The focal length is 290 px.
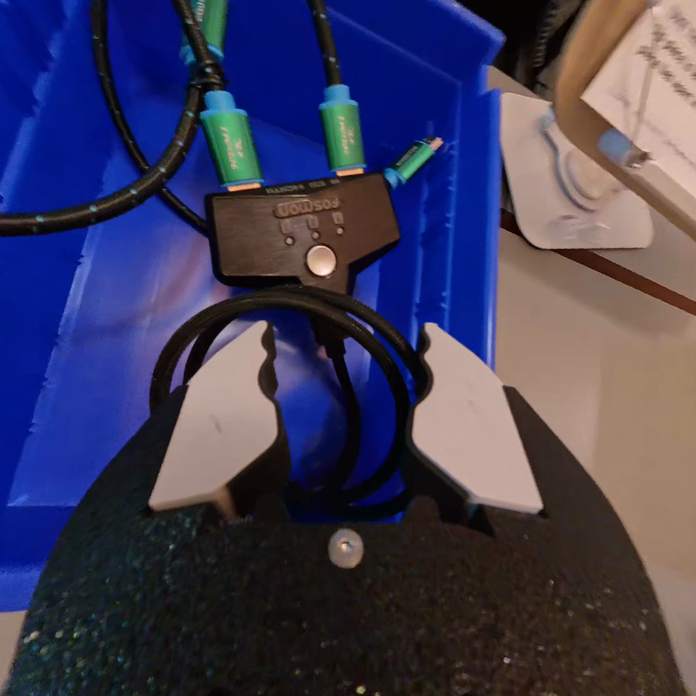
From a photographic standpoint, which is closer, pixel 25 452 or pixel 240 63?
pixel 25 452

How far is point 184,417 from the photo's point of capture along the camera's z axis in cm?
7.8

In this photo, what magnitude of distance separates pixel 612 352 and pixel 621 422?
7.4cm

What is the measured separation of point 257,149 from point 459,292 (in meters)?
0.177

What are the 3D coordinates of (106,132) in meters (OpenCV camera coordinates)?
(-0.140, -0.125, 0.170)

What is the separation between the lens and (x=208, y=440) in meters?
0.072

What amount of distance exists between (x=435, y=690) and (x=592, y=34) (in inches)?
10.37

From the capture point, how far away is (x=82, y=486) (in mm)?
156

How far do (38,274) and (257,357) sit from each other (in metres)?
0.129

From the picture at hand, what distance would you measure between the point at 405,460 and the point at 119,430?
0.169 meters

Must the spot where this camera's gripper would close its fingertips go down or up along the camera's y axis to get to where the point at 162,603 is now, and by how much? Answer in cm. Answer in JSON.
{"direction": "down", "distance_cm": 4.8}

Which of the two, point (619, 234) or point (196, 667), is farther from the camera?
point (619, 234)

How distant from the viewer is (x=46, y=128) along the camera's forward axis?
0.131m

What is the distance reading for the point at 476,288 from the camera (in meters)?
0.139

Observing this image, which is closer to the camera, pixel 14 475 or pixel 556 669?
pixel 556 669

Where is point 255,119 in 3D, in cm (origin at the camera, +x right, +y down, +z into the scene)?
(-6.7, -16.6, 21.2)

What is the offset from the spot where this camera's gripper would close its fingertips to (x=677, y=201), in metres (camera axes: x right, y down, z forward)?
(0.222, -0.088, 0.053)

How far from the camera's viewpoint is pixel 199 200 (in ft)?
0.633

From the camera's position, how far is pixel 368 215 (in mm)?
148

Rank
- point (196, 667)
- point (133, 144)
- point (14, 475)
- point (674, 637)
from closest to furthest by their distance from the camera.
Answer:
point (196, 667) < point (14, 475) < point (133, 144) < point (674, 637)

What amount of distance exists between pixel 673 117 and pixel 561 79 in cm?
6.8

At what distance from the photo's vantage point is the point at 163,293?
18.0cm

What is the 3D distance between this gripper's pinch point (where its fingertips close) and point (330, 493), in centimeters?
9.3

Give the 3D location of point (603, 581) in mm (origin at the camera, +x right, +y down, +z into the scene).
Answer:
(42, 39, 49)

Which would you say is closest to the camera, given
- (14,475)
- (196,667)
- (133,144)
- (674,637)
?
(196,667)

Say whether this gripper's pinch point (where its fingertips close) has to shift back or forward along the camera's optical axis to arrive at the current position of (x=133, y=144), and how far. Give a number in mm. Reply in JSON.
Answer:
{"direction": "forward", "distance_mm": 26}

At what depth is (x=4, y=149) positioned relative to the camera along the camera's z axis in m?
0.116
